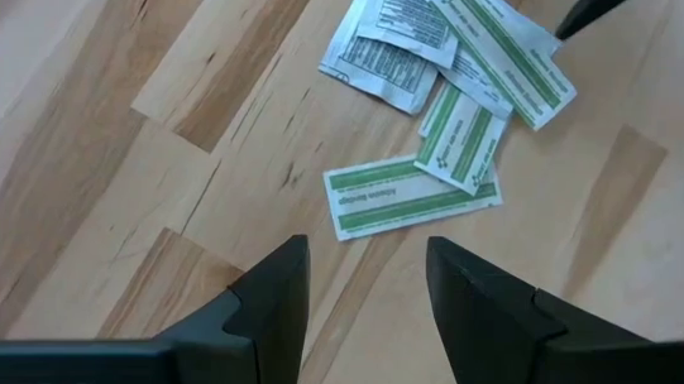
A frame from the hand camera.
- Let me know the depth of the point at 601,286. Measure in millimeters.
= 218
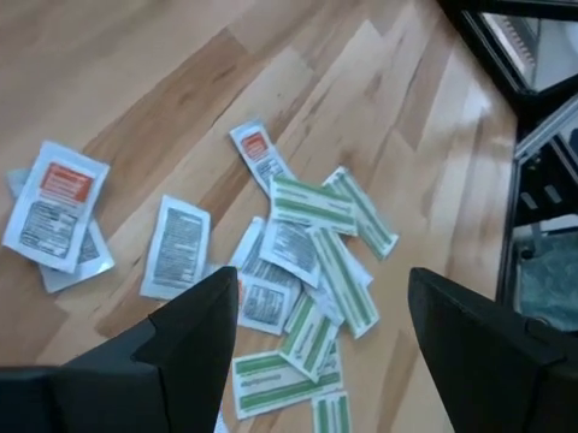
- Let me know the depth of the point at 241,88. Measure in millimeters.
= 301
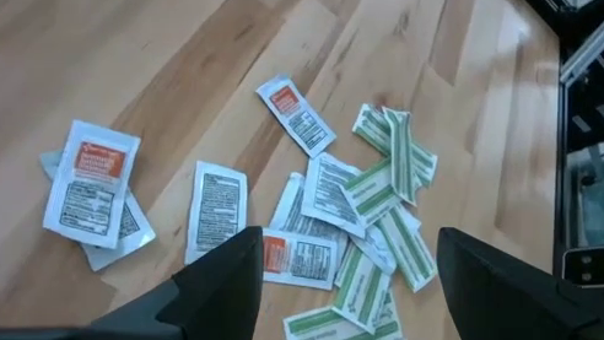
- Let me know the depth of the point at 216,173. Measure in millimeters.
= 244
